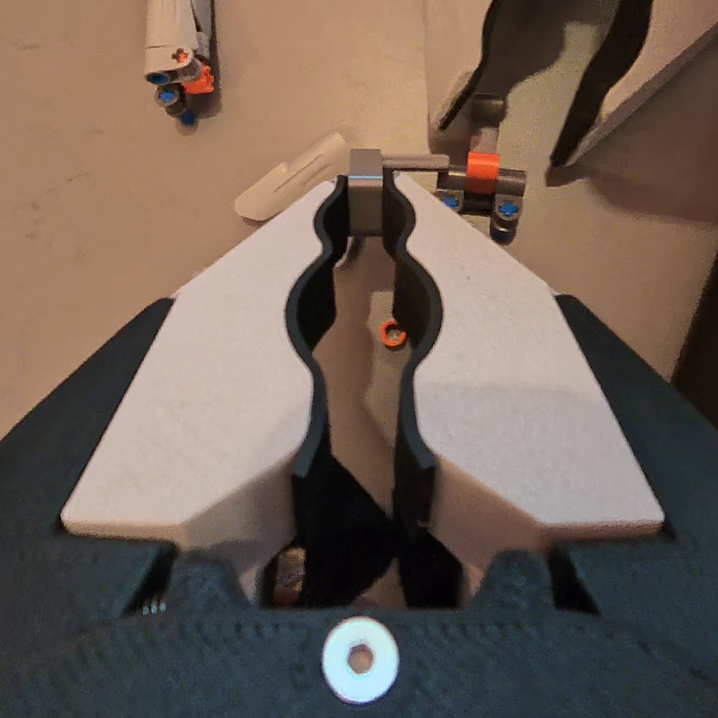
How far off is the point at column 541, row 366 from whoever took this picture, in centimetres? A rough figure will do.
8 cm
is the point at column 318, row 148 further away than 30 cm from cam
Nope
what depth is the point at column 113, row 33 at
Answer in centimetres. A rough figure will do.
18 cm
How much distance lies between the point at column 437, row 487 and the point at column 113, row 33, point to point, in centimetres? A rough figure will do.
19 cm
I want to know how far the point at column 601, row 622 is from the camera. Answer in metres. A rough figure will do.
0.06 m
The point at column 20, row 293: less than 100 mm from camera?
Nope
